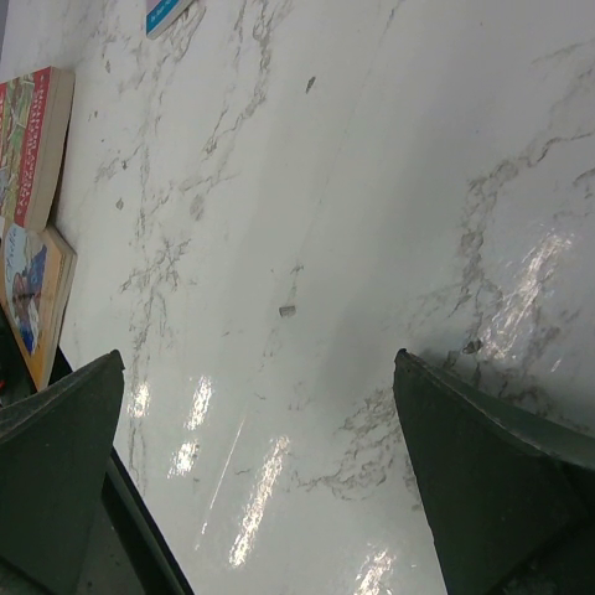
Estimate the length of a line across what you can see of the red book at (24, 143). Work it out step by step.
Actual span ≈ 12.7 cm
Endpoints: (13, 220), (36, 71)
Apparent span = √((36 - 13)² + (220 - 71)²) = 151 px
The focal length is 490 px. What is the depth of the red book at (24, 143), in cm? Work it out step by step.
Distance from the camera = focal length × actual span / apparent span = 490 × 12.7 / 151 = 41.2 cm
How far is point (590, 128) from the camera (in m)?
0.116
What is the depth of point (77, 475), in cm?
11.3
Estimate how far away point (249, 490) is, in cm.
20.8
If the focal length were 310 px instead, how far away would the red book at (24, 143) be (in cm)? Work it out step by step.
Distance from the camera = focal length × actual span / apparent span = 310 × 12.7 / 151 = 26.1 cm
